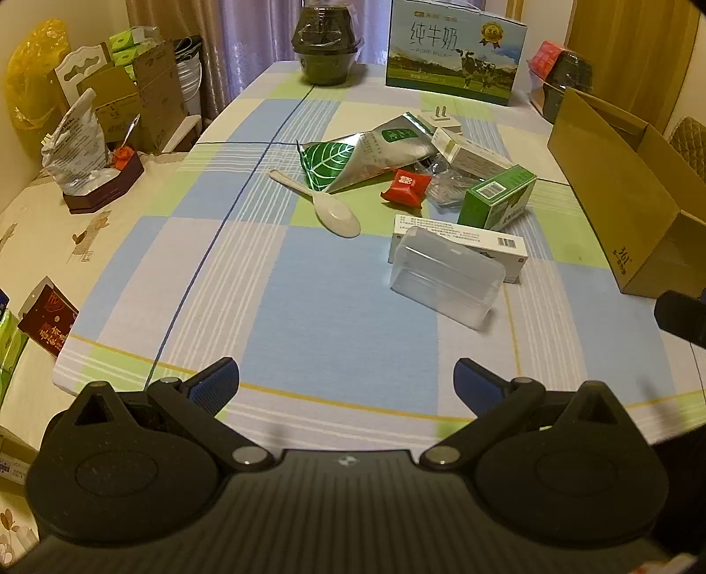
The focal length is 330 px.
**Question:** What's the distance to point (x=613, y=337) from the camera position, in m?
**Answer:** 0.249 m

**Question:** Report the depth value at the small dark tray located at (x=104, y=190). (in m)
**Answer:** 0.753 m

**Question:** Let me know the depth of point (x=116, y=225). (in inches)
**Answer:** 28.3 in

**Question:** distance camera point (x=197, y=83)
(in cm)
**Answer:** 123.4 cm

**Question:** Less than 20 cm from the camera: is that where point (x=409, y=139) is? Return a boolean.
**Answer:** False

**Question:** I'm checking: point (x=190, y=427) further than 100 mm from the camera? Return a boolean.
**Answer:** False

